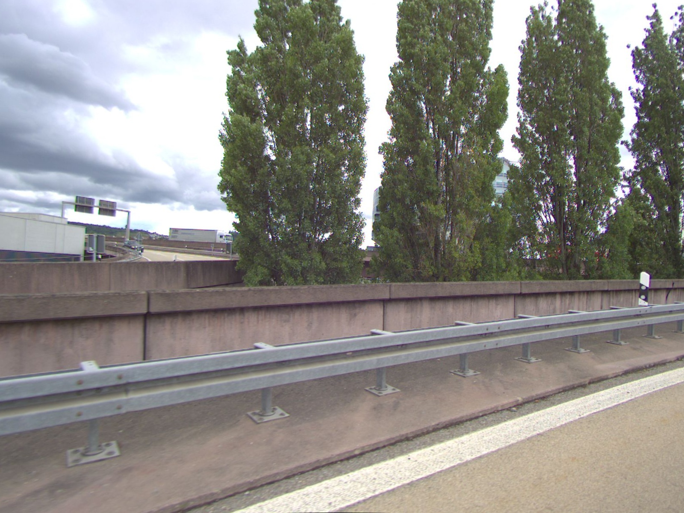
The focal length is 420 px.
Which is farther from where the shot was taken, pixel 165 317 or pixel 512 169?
pixel 512 169

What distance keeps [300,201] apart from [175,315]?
10.9 m

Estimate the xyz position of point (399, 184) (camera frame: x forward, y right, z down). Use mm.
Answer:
(19786, 2683, -3261)

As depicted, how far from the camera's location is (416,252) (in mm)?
21002

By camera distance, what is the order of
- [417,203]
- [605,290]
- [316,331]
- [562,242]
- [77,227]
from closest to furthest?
[316,331]
[605,290]
[417,203]
[562,242]
[77,227]

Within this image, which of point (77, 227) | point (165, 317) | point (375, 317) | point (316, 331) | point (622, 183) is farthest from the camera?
point (77, 227)

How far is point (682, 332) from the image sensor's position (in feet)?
27.5

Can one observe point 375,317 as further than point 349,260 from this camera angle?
No

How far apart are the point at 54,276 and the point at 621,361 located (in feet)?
37.3

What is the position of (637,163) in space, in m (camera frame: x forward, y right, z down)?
(27.16, 18.99, -5.70)

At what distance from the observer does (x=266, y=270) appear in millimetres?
15132

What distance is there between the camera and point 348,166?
51.9 ft

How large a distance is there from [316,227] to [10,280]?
9512 millimetres

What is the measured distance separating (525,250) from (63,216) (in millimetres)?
70157

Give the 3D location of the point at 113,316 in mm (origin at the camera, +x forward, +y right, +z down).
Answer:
(3828, -2085, 532)

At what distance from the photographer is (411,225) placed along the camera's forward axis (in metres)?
20.3

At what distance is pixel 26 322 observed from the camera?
3431mm

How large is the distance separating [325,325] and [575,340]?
440cm

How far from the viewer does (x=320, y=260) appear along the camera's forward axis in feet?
50.2

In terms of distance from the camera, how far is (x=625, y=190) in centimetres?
2976

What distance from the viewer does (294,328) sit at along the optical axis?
4926mm

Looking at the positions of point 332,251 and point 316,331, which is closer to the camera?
point 316,331

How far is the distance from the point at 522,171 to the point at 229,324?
24150 millimetres
